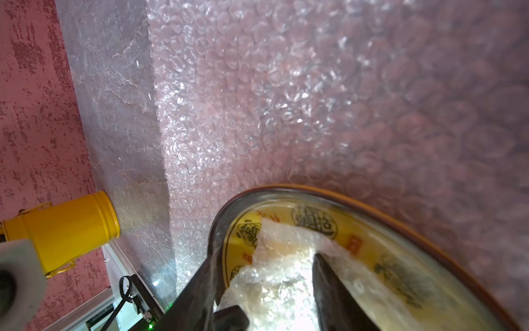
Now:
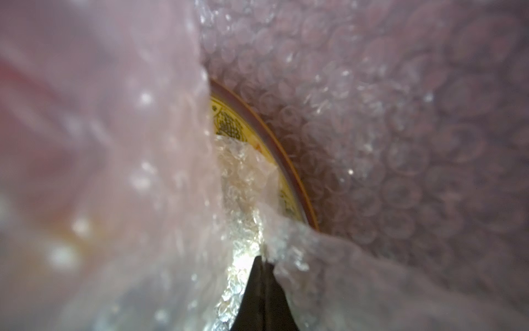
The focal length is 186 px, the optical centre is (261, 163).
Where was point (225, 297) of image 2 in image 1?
out of view
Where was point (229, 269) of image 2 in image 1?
out of view
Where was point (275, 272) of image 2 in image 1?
moved
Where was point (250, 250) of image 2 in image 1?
out of view
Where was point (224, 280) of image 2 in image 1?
out of view
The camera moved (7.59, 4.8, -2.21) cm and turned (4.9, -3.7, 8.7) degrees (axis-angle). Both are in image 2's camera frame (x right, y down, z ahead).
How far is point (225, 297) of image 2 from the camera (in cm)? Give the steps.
In image 1: out of view, so can't triangulate
Depth by eye ≈ 13.8 cm
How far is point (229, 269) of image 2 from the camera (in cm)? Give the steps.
In image 1: out of view, so can't triangulate
Depth by eye ≈ 12.9 cm
